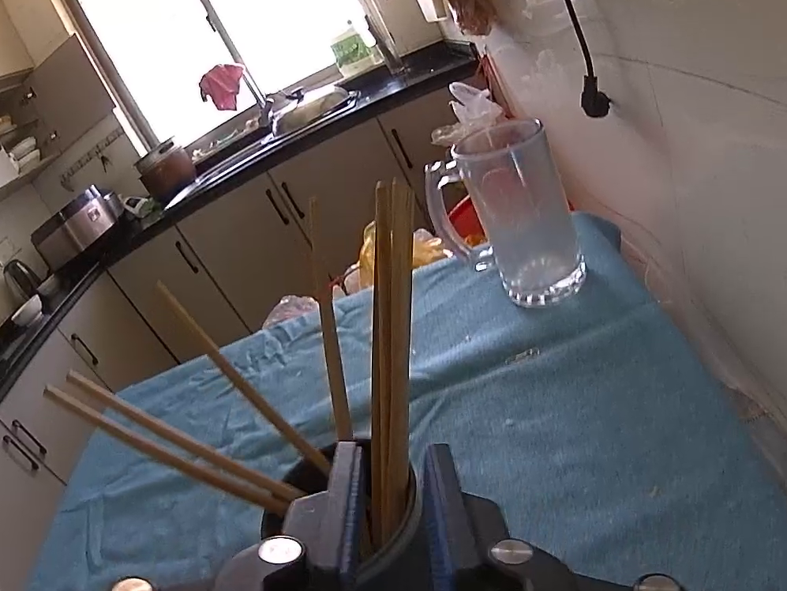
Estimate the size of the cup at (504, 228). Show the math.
Actual size ≈ 16.6 cm
Opposite edges: (475, 131), (528, 307)
Size in the image = sqrt((528 - 475)^2 + (307 - 131)^2) = 184 px
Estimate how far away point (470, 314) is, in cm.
45.6
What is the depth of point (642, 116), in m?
0.46
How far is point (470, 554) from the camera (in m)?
0.08
